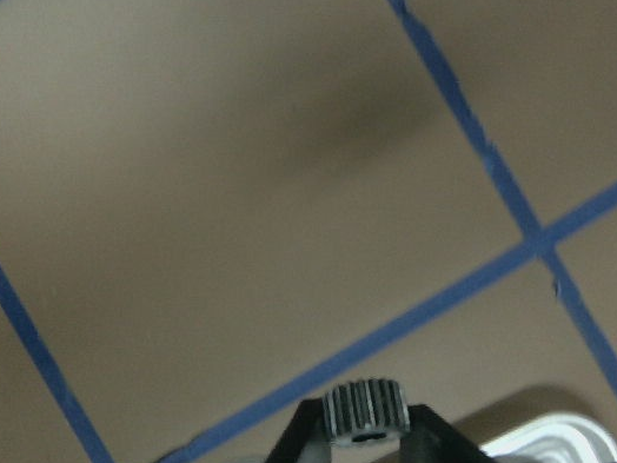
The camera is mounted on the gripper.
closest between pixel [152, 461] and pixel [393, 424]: pixel [393, 424]
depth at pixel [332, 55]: 267 millimetres
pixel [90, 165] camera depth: 280 millimetres
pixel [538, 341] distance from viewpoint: 259 millimetres
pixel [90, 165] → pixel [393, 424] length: 212 millimetres
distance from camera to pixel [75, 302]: 282 millimetres
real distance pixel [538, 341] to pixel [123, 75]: 243 millimetres
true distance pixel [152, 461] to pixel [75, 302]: 90 millimetres
